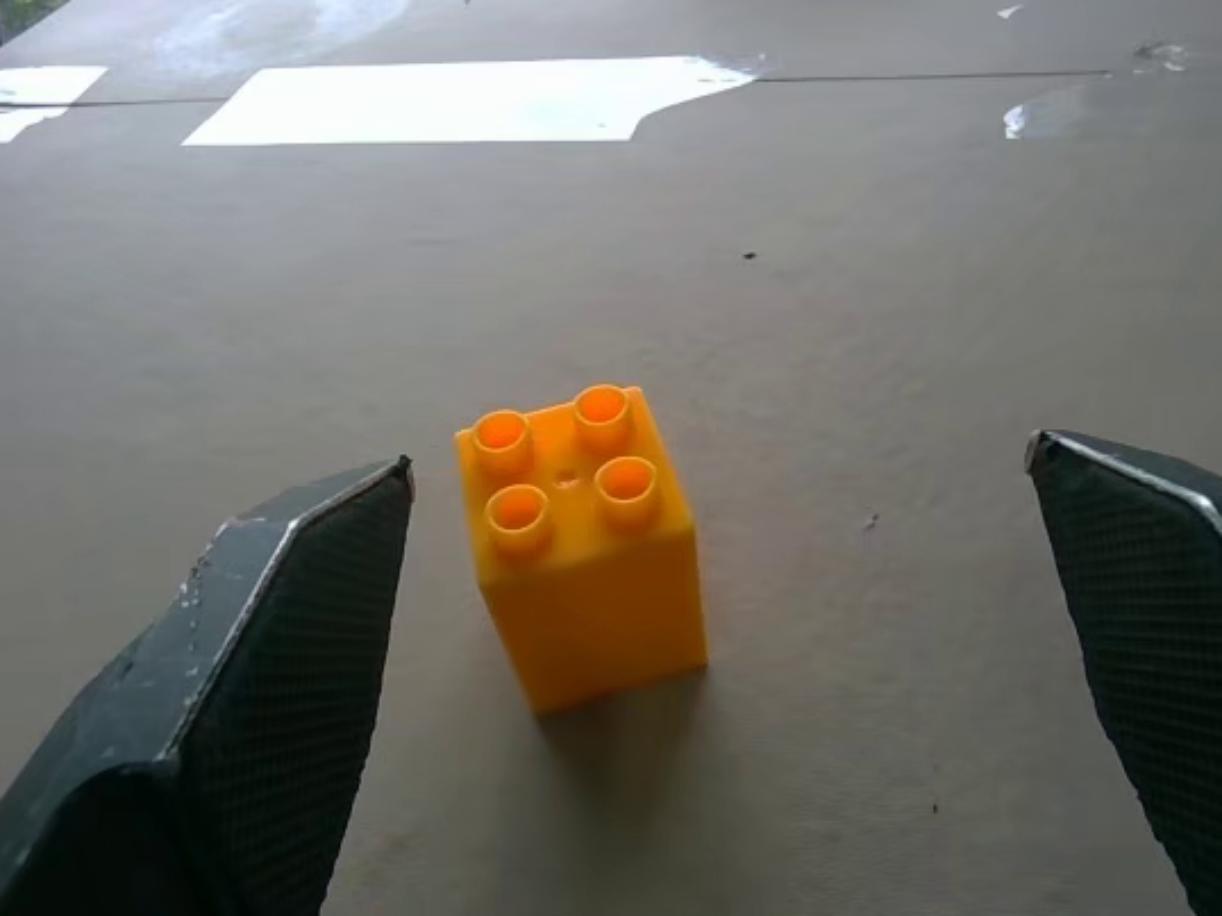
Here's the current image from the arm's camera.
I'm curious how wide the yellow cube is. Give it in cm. 3.1 cm
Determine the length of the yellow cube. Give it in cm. 4.8 cm
